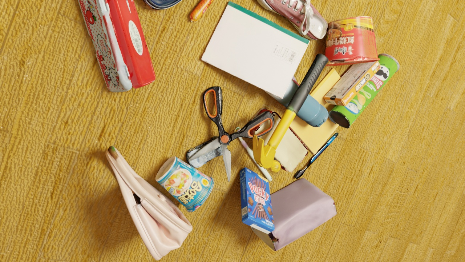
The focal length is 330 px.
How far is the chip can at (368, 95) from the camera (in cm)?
93.3
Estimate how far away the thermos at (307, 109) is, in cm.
85.0
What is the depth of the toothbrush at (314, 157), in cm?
96.7
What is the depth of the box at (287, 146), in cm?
86.1
